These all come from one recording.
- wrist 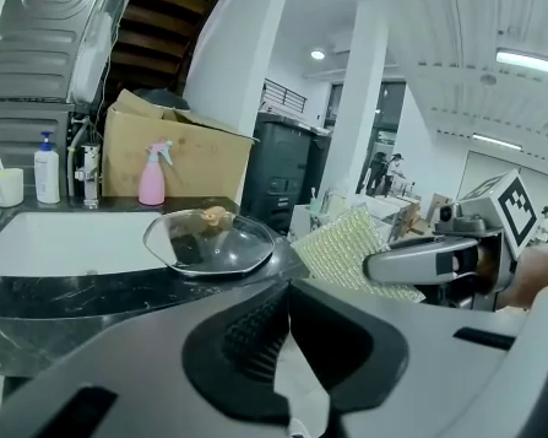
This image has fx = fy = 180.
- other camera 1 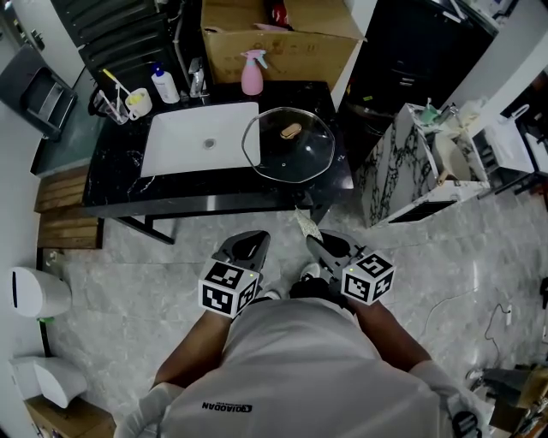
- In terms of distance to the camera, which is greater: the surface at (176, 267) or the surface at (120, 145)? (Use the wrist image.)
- the surface at (120, 145)
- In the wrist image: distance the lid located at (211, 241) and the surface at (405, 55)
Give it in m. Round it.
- 3.3m
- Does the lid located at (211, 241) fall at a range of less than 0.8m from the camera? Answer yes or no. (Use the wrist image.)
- yes
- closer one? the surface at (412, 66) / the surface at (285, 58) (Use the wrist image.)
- the surface at (412, 66)
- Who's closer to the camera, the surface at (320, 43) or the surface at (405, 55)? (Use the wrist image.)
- the surface at (405, 55)
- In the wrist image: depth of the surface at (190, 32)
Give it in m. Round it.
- 1.2m
